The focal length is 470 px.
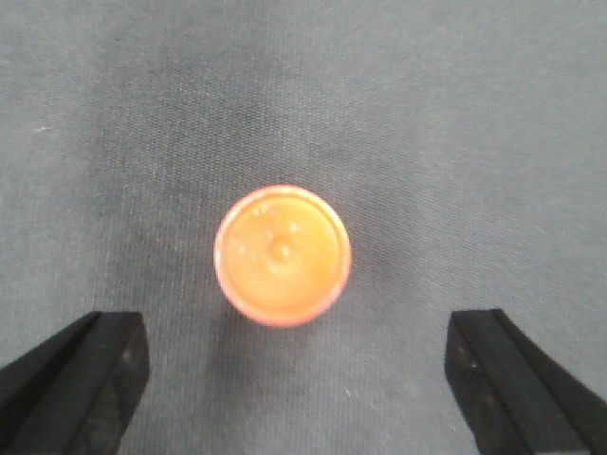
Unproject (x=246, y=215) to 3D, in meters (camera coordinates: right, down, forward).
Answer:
(-0.015, 0.003, 0.160)

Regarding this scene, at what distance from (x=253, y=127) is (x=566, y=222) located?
16.0 cm

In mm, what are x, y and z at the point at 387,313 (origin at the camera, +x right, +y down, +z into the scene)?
(46, 51, 229)

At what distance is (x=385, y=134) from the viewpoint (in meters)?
0.241

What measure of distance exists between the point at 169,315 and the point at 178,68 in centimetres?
13.0

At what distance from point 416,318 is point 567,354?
6.9 centimetres

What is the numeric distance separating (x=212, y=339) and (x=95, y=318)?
13.6 centimetres

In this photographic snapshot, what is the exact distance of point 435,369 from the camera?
8.78 inches

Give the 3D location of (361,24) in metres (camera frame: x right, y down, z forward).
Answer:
(0.037, -0.096, 0.250)

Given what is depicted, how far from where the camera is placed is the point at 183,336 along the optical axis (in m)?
0.235

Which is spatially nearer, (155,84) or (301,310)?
(301,310)

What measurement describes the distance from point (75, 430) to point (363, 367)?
0.563 feet

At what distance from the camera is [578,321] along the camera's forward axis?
0.221 meters

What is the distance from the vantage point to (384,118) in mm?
242

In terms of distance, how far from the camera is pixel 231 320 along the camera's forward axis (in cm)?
23.4

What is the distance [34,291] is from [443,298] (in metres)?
0.205

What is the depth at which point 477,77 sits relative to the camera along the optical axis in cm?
24.0

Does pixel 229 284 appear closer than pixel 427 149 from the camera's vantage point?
Yes

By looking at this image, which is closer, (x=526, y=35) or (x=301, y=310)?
(x=301, y=310)

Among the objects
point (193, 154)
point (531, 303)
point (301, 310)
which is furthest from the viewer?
point (193, 154)

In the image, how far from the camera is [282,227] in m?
0.160

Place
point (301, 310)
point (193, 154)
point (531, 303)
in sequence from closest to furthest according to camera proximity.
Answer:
point (301, 310) < point (531, 303) < point (193, 154)

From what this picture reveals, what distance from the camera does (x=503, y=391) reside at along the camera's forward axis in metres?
0.081
